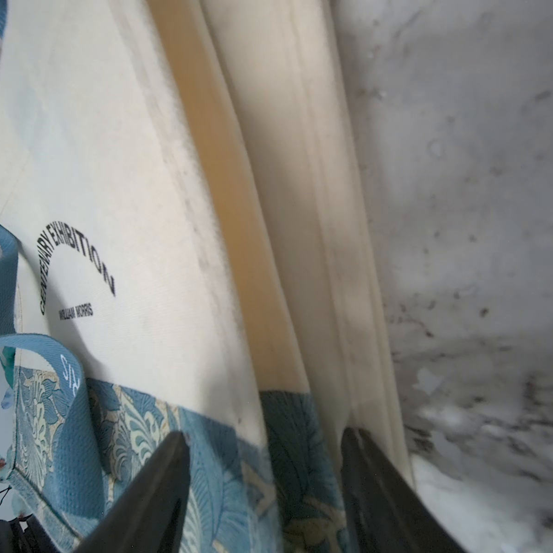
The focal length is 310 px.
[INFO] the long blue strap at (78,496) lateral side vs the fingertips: Left.
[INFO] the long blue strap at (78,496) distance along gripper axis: 0.037m.
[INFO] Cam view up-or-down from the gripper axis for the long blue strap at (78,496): Down.
